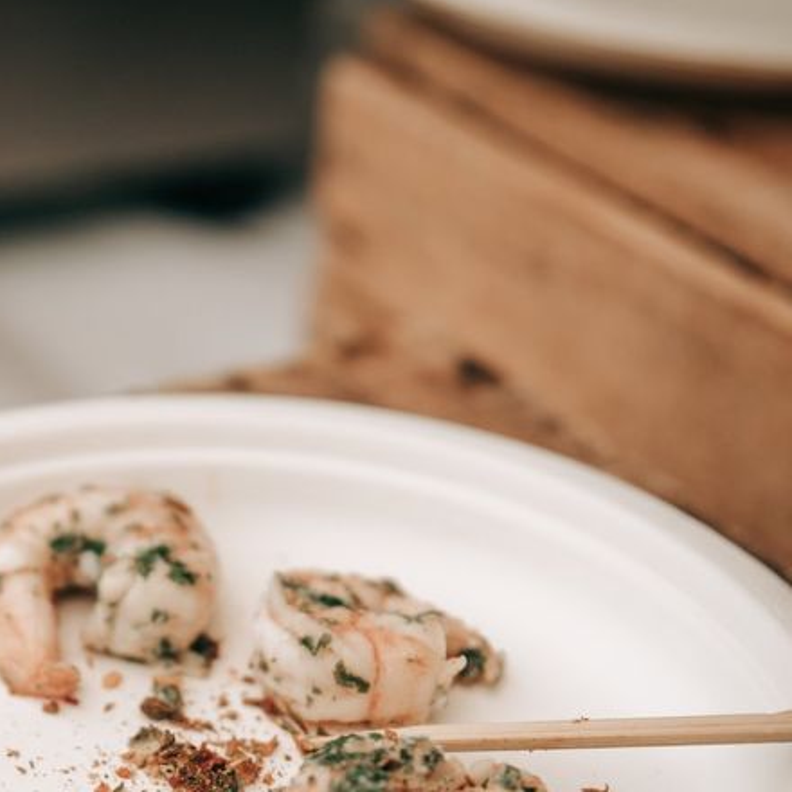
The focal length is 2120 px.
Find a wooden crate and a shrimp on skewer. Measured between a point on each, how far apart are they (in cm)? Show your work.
Wooden crate: at (569, 267), depth: about 55.9 cm
Shrimp on skewer: at (105, 560), depth: about 38.7 cm
Offset across the image: about 12.9 cm
Depth offset = 55.9 - 38.7 = 17.2 cm
Distance = sqrt(offset across the image^2 + depth offset^2) = sqrt(12.9^2 + 17.2^2) = 21.5 cm
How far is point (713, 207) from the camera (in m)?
0.52
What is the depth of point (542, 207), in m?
0.56
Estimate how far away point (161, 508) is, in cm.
39.2
